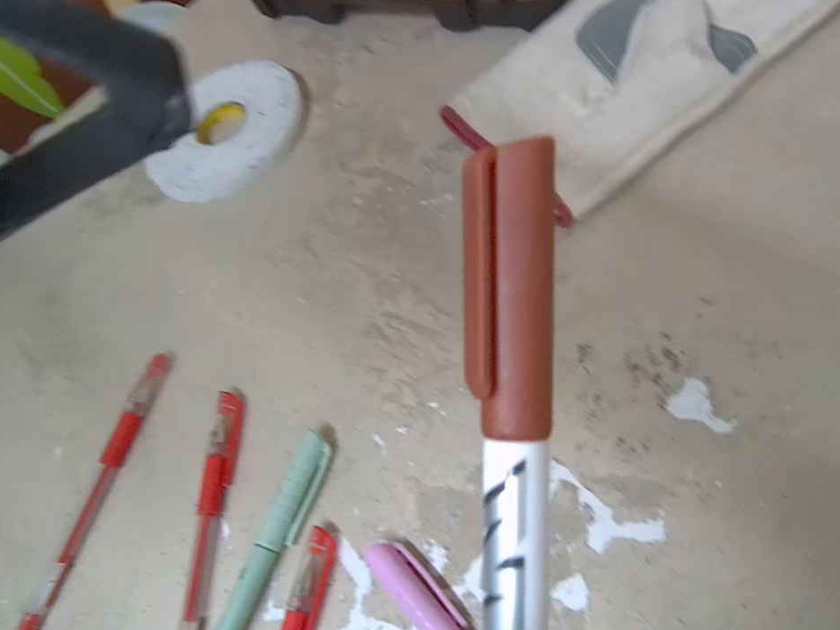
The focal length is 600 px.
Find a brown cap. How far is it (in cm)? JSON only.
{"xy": [511, 173], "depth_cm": 8.3}
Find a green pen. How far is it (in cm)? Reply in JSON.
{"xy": [291, 506], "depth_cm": 29.2}
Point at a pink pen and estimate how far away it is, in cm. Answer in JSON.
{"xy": [433, 609], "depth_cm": 25.5}
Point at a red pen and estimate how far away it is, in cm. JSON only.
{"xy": [226, 436], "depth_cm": 32.3}
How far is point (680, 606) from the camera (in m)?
0.24
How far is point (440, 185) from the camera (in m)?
0.37
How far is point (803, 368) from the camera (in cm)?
27.3
